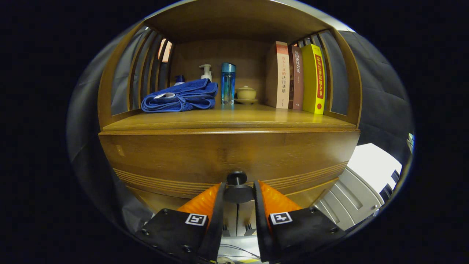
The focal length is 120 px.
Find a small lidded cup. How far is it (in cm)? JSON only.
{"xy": [246, 92], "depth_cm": 40.8}
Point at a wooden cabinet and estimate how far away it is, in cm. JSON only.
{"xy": [227, 154], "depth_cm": 15.4}
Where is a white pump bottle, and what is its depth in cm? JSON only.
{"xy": [206, 72], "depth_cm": 40.4}
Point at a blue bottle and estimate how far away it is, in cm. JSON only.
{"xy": [228, 83], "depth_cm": 41.0}
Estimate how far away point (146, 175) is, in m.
0.156
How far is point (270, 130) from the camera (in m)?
0.155
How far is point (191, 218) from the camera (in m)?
0.062
